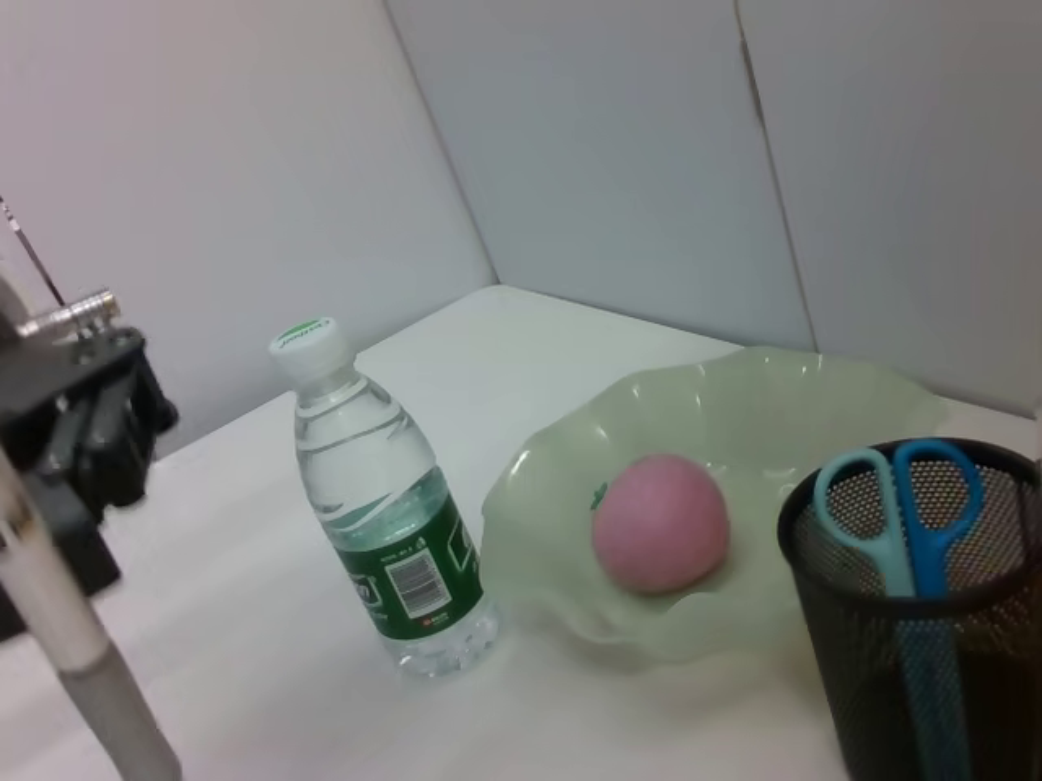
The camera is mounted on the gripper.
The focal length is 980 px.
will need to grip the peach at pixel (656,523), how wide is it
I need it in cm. Approximately 6.4 cm
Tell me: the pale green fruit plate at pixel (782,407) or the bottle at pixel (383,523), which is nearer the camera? The bottle
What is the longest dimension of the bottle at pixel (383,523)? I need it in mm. Approximately 181 mm
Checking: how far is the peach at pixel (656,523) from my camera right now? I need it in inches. Approximately 17.5 in
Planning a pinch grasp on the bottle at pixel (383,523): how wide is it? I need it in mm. Approximately 58 mm
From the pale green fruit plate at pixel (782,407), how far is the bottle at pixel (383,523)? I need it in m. Approximately 0.222 m
